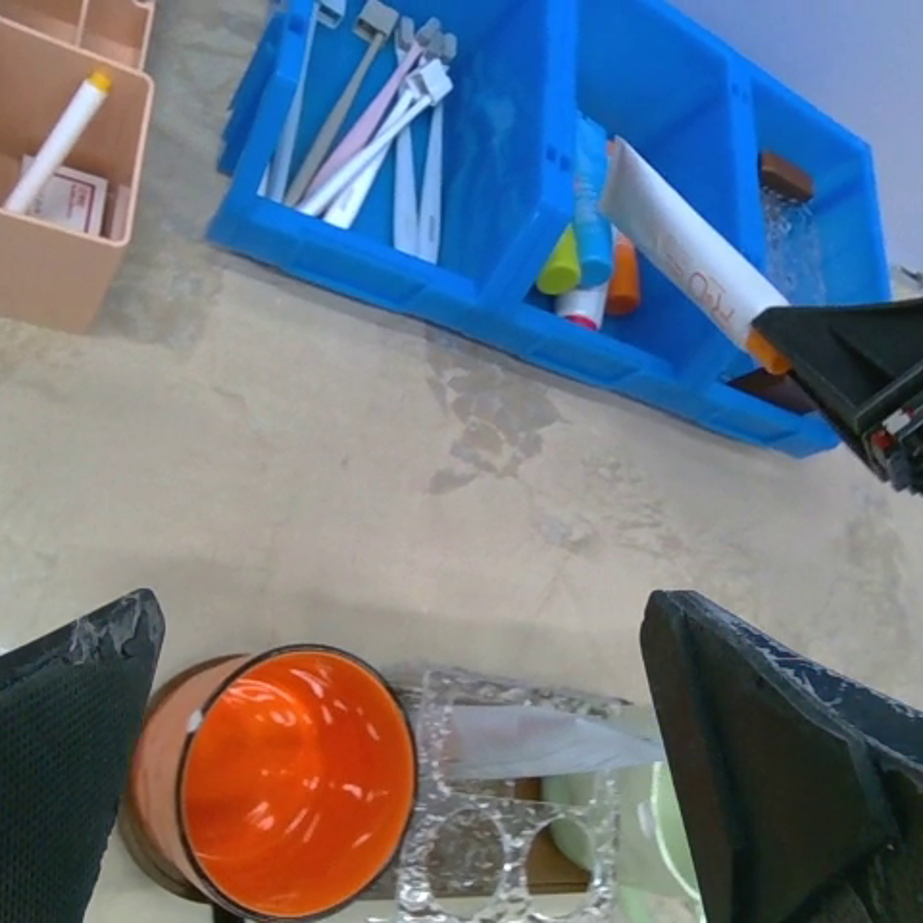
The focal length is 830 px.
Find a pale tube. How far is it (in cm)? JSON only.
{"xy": [645, 206], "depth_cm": 44.1}
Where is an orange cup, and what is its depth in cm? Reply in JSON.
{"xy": [272, 789], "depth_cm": 34.7}
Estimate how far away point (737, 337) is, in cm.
41.5
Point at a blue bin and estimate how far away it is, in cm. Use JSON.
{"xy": [610, 58], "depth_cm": 55.8}
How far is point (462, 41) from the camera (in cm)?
54.4
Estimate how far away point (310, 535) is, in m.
0.43
